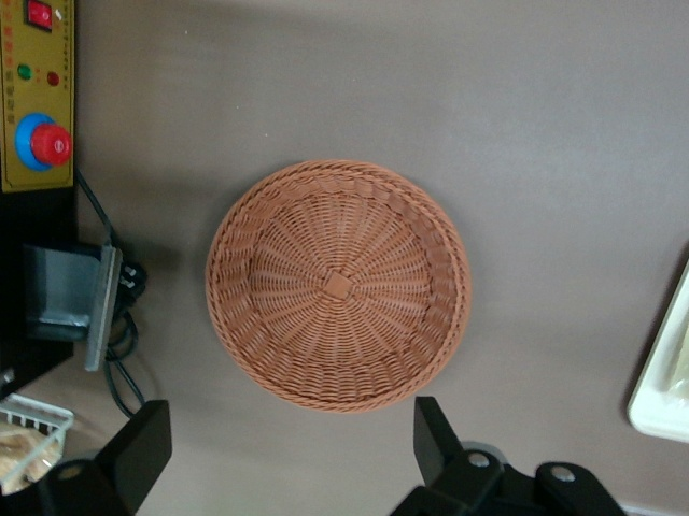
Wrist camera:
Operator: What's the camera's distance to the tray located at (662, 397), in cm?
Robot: I'd say 51.6 cm.
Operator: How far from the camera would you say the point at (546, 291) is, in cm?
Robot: 49.8 cm or so.
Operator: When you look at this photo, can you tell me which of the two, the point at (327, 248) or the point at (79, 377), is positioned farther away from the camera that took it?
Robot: The point at (79, 377) is more distant.
